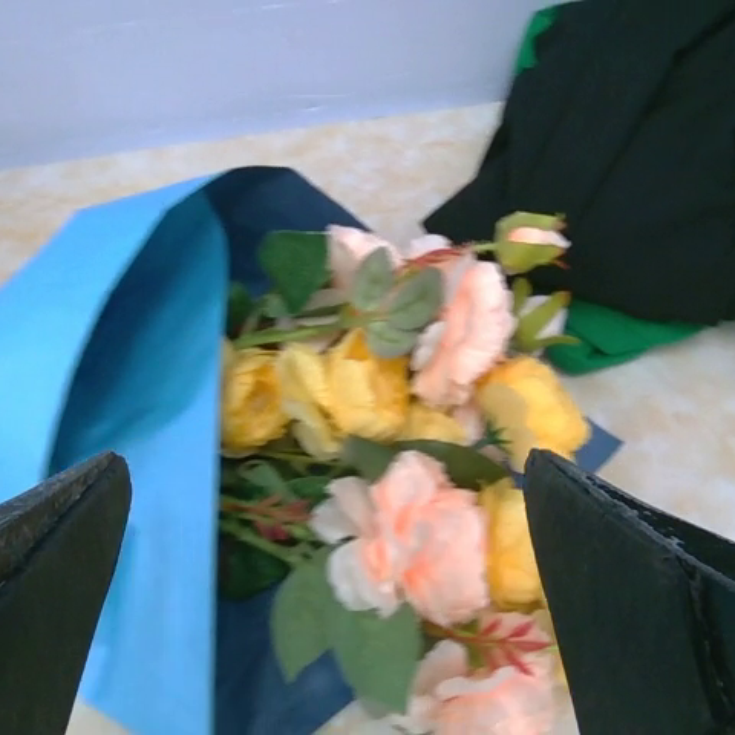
Suppose the picture were reflected as in a mirror. Where would the gripper sit relative to the yellow bloom at (x=525, y=401), left or right?
1) right 2) left

1)

To move the yellow bloom at (x=525, y=401) toward the middle of the image, do I slide it left or right?
1) left 2) right

1)

